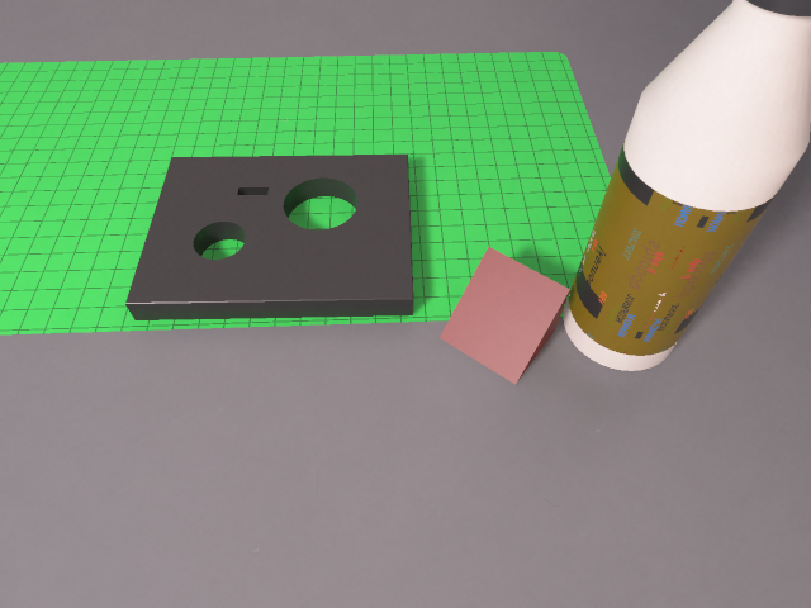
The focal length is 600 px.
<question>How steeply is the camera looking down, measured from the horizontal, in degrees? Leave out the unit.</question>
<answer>53</answer>
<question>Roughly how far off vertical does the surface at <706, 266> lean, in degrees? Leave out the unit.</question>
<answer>0</answer>
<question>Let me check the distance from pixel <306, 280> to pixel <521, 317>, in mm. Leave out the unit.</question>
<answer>117</answer>
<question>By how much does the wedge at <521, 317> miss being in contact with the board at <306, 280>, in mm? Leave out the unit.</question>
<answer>20</answer>
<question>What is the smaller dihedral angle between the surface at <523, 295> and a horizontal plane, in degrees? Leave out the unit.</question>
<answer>40</answer>
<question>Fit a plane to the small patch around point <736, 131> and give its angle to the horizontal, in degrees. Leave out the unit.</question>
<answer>66</answer>
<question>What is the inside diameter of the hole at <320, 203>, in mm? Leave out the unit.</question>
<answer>45</answer>
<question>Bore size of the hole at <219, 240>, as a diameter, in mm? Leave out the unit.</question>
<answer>30</answer>
